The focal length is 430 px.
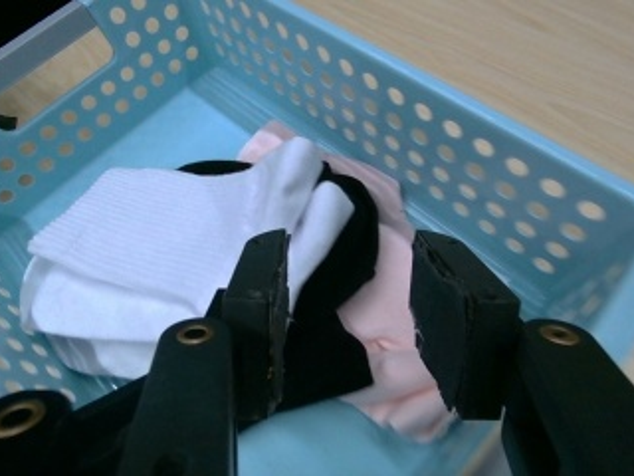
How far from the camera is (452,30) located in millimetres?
302

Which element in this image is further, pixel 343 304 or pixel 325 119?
pixel 325 119

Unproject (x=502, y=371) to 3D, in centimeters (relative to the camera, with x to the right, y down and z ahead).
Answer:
(3.2, 2.3, 7.5)

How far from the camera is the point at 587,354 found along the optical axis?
6.5 cm

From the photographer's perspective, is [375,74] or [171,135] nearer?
[375,74]

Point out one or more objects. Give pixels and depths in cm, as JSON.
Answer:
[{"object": "blue basket", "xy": [498, 149], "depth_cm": 16.8}, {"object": "black sock", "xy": [343, 288], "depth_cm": 19.6}, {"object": "white sock", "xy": [151, 258], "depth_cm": 21.1}, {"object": "pink sock", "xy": [389, 298], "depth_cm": 21.3}]

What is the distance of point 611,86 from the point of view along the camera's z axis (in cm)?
26.3

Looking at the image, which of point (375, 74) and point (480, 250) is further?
point (480, 250)

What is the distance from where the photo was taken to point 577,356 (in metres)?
0.064

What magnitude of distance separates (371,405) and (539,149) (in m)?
0.121

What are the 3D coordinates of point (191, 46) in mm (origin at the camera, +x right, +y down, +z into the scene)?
(-85, -130, 290)

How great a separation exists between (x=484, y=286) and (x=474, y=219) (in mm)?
142

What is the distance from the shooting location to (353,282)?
19.9 cm

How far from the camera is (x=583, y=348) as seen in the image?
0.218 feet

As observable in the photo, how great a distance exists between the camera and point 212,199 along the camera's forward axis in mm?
220

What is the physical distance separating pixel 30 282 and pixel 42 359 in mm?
39

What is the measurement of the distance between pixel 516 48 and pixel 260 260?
10.95 inches

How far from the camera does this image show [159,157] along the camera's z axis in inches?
11.11
